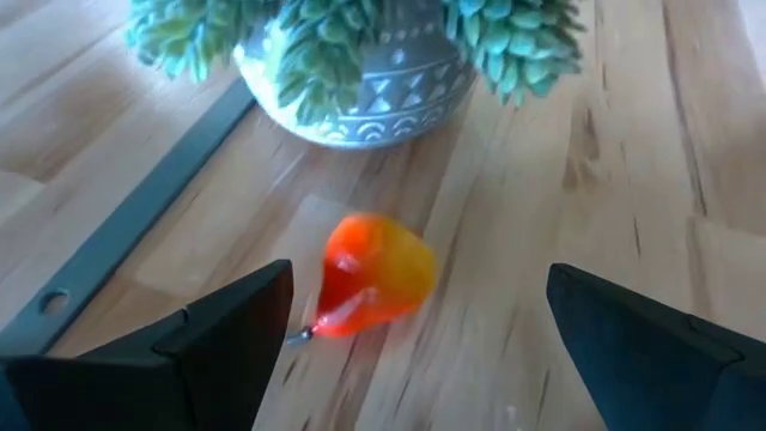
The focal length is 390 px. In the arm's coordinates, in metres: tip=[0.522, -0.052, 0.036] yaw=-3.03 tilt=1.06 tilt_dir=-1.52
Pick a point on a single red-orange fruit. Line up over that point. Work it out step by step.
Single red-orange fruit: at (374, 289)
Where the gripper would land: (421, 286)
Error right in the image ≈ -0.014 m
Error up in the image ≈ -0.008 m
Image right, in the arm's axes = (cos(yaw), sin(yaw)) = (cos(-3.03), sin(-3.03)) = (-0.994, -0.111)
Image up, in the arm's axes = (-sin(yaw), cos(yaw)) = (0.111, -0.994)
Move = error right × image right + error up × image up = -0.014 × (-0.994, -0.111) + (-0.008) × (0.111, -0.994) = (0.013, 0.010) m
Goal = tip + move = (0.522, -0.052) + (0.013, 0.010) = (0.535, -0.042) m
Length of the move = √(0.013² + 0.010²) = 0.016 m
Lined up already (within 0.02 m)? 0.016 < 0.02, so yes
